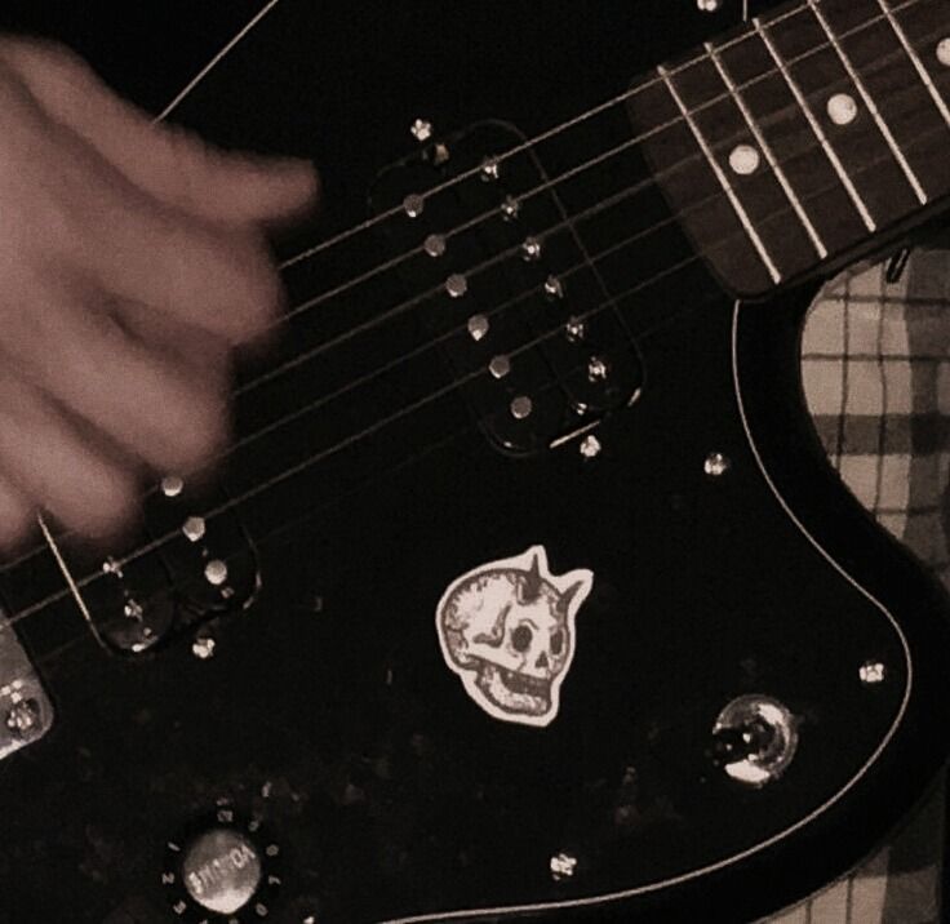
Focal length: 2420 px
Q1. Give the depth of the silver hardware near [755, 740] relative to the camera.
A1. 53.8 cm

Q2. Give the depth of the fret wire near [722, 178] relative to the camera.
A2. 54.5 cm

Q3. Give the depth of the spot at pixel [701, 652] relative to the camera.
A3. 54.0 cm

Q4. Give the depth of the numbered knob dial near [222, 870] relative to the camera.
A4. 52.2 cm

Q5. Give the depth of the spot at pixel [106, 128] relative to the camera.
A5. 53.0 cm

